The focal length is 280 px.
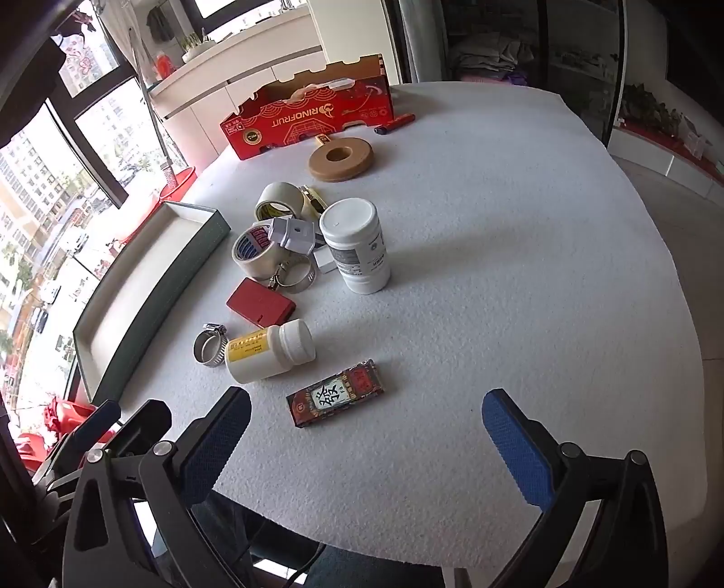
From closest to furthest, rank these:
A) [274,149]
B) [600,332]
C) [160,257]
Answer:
[600,332]
[160,257]
[274,149]

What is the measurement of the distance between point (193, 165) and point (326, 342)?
6.182ft

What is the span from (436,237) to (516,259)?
0.076 meters

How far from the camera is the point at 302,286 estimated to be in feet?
0.774

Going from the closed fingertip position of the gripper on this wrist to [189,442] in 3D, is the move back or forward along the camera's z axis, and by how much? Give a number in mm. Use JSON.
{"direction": "back", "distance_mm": 62}

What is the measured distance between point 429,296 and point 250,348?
13.9cm

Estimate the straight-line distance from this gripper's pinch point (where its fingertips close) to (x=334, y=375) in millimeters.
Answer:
60

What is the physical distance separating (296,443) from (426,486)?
91 mm

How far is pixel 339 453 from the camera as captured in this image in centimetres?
16.6

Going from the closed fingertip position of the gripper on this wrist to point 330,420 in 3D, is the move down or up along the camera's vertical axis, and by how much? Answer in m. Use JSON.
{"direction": "down", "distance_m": 0.039}

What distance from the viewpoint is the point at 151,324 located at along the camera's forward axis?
0.251 meters

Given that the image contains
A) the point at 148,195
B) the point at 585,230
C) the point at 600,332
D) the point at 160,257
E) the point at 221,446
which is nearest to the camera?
the point at 221,446

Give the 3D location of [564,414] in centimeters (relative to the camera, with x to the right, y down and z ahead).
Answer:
(14.1, 7.5, 15.1)

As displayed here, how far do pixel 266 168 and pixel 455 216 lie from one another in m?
0.301

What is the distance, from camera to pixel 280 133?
1.277ft

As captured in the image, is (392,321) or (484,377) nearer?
(484,377)

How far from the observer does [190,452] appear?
0.063 metres

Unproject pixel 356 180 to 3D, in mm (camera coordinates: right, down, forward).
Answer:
(-10, -156, 311)

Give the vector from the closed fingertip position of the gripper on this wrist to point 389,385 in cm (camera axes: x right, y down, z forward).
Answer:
(1.6, 1.6, 5.6)

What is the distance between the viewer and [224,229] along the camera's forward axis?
0.996 feet

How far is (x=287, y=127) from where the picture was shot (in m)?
0.381

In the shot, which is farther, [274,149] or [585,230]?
[274,149]

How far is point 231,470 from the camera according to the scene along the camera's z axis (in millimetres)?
166

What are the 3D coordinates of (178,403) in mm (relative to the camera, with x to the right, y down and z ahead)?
(-167, 85, 199)

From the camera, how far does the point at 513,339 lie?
186 millimetres

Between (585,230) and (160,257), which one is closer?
(585,230)

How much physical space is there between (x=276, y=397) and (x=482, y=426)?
0.147 meters
